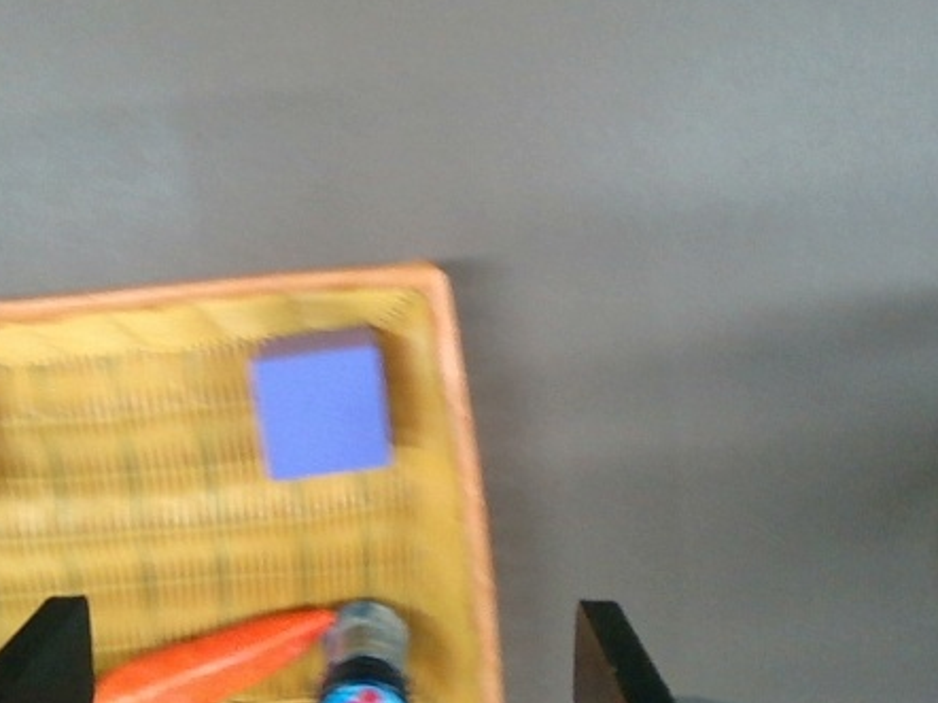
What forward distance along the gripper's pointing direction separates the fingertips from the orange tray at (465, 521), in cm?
Roughly 23.3 centimeters.
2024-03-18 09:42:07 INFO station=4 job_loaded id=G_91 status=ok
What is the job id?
G_91
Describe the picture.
A yellow woven basket with an orange rim sits on a grey surface, holding a blue-purple block, an orange carrot-like object and a small bottle, with dark gripper fingers at the bottom.
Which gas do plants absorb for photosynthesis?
Carbon dioxide
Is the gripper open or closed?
Open
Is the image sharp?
No, it's slightly blurry
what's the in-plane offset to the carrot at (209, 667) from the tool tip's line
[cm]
Left: 8.7 centimeters / down: 14.5 centimeters.
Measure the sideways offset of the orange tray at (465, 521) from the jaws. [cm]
Right: 4.9 centimeters.
